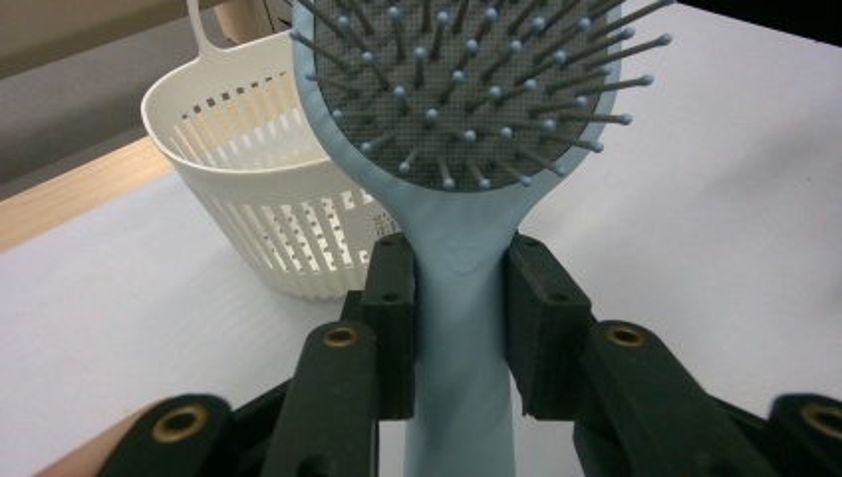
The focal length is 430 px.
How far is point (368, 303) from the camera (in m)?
0.076
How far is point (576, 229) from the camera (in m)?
0.267
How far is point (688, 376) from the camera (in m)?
0.061
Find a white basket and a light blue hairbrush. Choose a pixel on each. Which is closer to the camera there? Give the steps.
White basket: pixel (302, 223), depth ≈ 17.7 cm
Light blue hairbrush: pixel (457, 92), depth ≈ 8.3 cm
Comparison: 8.3 < 17.7
Closer: light blue hairbrush
